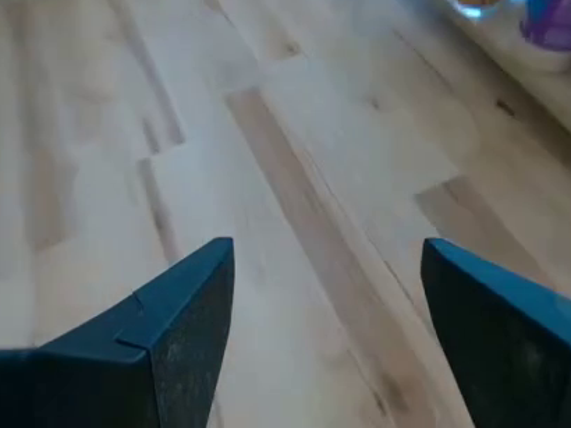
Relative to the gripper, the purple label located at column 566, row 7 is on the right.
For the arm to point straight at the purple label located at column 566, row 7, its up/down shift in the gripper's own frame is 58 mm up.
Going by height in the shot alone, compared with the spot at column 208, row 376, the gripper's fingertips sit higher.
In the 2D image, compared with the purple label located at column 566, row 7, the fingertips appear lower.
